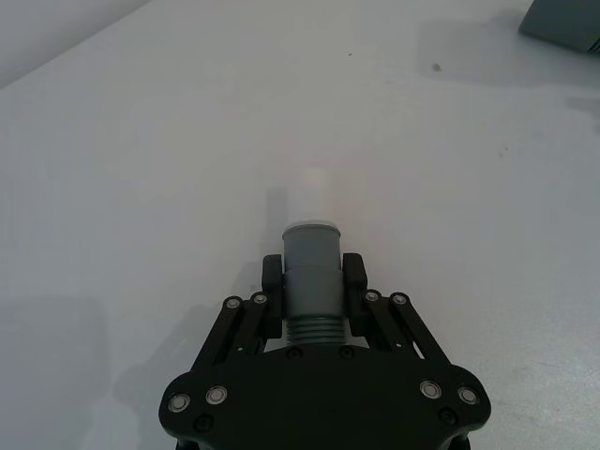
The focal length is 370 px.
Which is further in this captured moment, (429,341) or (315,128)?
(315,128)

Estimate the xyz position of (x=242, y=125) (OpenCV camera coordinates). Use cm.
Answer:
(-3.6, -6.4, 23.2)

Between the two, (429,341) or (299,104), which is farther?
(299,104)

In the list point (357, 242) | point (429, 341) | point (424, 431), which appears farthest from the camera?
point (357, 242)

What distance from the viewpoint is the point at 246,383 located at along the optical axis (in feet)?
0.351

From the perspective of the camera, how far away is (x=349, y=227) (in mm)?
199

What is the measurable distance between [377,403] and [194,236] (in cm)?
13.6

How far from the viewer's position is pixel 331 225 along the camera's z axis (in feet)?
0.563

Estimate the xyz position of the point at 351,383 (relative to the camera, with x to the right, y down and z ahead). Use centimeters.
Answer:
(1.5, 4.5, 10.5)

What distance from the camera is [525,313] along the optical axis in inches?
7.06

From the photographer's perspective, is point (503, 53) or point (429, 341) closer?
point (429, 341)

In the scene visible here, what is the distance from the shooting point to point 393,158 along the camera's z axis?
0.702ft

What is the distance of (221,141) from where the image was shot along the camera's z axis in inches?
8.98

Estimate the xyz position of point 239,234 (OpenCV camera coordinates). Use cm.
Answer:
(-3.3, 0.4, 20.4)

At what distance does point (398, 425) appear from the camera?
96 millimetres

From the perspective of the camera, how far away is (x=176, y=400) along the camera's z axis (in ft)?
0.337

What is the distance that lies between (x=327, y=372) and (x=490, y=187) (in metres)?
0.156

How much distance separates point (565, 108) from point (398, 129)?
122 mm

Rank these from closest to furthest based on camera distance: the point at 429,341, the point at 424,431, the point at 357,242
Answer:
1. the point at 424,431
2. the point at 429,341
3. the point at 357,242

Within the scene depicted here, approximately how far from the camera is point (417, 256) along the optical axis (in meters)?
0.188

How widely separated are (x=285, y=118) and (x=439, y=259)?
4.86 inches

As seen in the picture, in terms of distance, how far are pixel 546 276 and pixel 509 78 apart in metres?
0.143

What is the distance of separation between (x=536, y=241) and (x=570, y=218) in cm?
2.8
